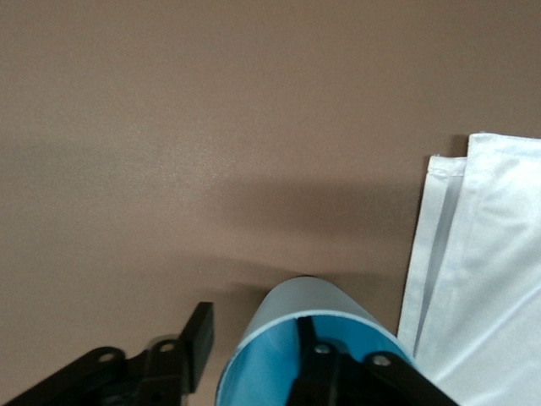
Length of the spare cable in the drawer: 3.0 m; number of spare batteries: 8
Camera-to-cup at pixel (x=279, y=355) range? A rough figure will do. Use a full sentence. Judging by eye, the cup at pixel (x=279, y=355) is 20 cm from the camera.
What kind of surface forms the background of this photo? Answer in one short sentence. It is a plain, smooth brown surface.
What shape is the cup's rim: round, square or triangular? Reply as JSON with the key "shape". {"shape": "round"}
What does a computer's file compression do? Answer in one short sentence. It makes files take up less storage space.
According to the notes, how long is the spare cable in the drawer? 3.0 m
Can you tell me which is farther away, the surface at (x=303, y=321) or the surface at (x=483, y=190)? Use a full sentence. Between the surface at (x=483, y=190) and the surface at (x=303, y=321), the one that lies farther from the camera is the surface at (x=483, y=190).
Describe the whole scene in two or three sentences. A cup with a blue inside is at the bottom of the view, with one of the gripper's black fingers reaching into its opening and another black finger to its left. A folded piece of pale fabric lies at the right. Everything is seen against a plain brown surface with soft shadows.
